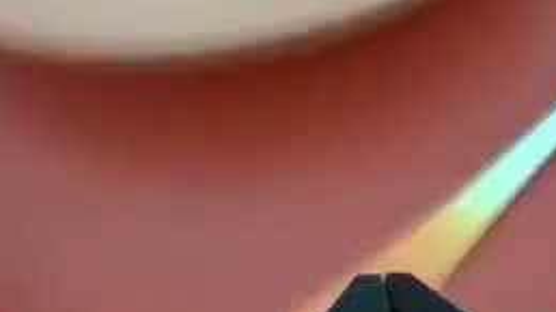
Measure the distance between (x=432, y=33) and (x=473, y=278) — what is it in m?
0.07

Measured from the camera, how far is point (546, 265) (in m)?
0.15

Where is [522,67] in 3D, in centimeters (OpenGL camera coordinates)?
(6.1, 2.2, -17.0)

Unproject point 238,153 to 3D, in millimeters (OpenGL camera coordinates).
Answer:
(-9, 0, -169)

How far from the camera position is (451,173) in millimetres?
160

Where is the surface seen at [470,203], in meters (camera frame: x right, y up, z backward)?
(0.043, -0.011, -0.153)

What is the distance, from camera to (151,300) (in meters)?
0.15

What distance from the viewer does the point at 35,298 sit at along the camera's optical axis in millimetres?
159

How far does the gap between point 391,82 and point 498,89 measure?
2.6 cm

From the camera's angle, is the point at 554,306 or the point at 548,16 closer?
the point at 554,306

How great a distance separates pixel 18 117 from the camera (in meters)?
0.18

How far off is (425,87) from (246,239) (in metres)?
0.06

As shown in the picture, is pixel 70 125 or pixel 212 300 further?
pixel 70 125

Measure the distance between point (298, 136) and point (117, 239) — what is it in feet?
0.16

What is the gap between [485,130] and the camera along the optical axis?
0.16m

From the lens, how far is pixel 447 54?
6.87 inches

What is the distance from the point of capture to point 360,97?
17.2 cm

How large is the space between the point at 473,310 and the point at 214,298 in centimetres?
5.6

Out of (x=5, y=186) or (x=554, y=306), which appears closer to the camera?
(x=554, y=306)

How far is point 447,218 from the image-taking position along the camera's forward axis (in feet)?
0.50

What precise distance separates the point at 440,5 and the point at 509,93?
0.102 ft
